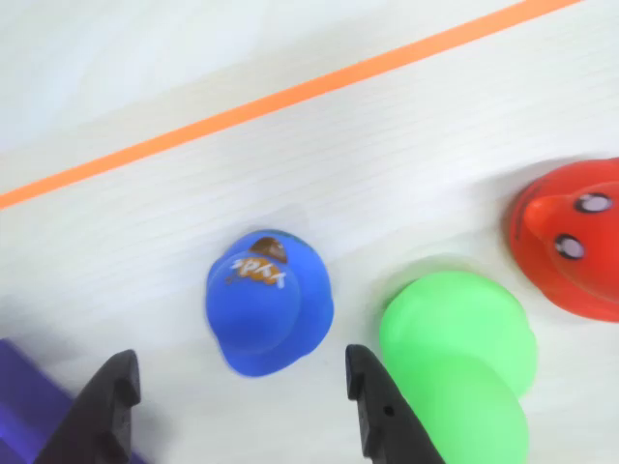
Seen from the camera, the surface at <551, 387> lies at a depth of 14cm.
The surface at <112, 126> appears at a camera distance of 15cm.
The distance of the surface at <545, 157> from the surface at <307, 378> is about 13cm.
